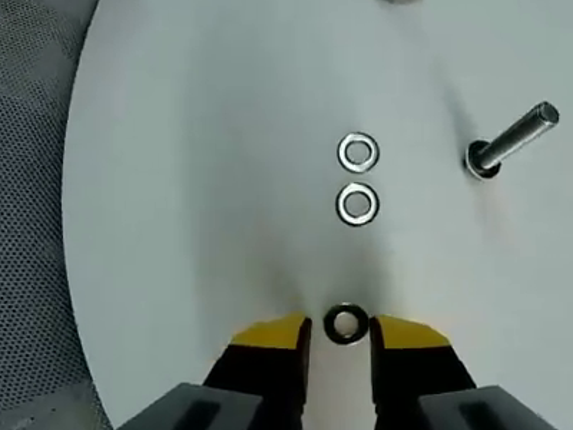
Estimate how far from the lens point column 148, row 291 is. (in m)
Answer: 0.143 meters
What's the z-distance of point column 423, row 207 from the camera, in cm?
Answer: 12.9 centimeters
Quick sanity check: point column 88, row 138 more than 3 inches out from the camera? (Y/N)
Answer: Y
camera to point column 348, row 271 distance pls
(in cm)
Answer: 13.1 centimeters
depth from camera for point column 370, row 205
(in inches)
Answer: 5.2 inches
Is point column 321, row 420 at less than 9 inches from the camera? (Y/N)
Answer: Y
